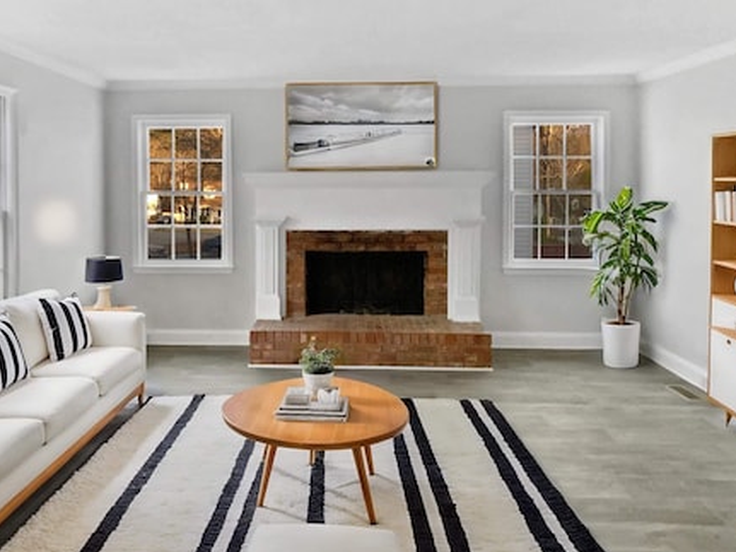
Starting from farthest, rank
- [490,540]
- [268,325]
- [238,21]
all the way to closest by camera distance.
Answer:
[268,325]
[238,21]
[490,540]

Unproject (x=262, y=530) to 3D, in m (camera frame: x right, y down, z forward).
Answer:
(-0.36, 0.86, 2.91)

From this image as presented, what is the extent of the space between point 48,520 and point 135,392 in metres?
2.14

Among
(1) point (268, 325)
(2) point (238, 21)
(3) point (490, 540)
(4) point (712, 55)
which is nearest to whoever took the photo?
(3) point (490, 540)

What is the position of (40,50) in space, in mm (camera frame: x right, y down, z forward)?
(-2482, -1705, 6567)

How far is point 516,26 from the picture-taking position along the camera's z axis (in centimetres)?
587

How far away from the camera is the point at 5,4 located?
500cm

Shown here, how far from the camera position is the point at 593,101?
8.53 metres

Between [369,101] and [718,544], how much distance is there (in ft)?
18.3

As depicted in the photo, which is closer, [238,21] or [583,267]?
[238,21]

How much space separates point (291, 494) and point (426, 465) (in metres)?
0.90

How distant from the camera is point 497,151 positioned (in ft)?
28.0

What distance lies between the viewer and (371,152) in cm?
845

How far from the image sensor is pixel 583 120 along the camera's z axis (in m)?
8.57

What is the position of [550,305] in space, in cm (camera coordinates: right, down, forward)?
(179, 29, 864)

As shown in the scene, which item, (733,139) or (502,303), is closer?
(733,139)

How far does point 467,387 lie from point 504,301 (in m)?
1.81

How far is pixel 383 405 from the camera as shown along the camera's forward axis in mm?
4609

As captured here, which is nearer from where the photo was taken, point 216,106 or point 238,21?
point 238,21

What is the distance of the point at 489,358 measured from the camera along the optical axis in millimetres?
7754

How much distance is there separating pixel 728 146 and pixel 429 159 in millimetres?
3021

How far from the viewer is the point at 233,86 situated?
27.8ft

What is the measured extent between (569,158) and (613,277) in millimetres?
1231
